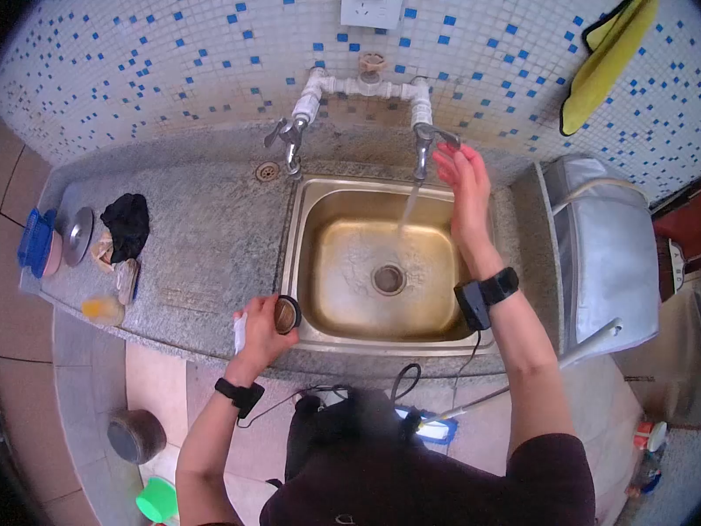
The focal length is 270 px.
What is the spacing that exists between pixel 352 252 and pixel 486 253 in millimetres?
575

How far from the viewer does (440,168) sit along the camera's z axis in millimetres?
400

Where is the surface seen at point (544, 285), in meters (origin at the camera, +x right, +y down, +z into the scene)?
(0.490, 0.059, 0.555)

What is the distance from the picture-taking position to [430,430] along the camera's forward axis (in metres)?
1.251

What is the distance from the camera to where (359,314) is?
0.811 metres

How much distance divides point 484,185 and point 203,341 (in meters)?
0.706

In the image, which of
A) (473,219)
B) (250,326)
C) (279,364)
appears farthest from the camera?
(279,364)

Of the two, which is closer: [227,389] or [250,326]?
[227,389]

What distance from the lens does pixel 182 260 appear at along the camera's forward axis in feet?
2.190

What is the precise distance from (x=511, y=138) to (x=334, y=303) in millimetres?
690

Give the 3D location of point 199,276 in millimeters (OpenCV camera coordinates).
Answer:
(-411, 38, 652)

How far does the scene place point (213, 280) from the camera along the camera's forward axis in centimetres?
65.0

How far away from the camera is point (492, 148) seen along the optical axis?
0.592m

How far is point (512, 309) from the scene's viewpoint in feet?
0.993

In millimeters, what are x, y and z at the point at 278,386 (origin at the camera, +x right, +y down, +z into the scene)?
(-410, 689, 1357)

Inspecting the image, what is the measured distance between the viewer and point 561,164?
1.795 ft

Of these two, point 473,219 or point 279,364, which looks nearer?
point 473,219

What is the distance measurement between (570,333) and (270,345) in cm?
66.5

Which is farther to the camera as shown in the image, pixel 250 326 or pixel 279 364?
pixel 279 364

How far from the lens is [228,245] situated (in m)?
0.676

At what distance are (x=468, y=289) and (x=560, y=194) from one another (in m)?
0.505

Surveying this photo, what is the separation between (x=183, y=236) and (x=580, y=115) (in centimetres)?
104.8

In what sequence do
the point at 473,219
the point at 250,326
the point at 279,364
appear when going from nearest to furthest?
the point at 473,219 < the point at 250,326 < the point at 279,364
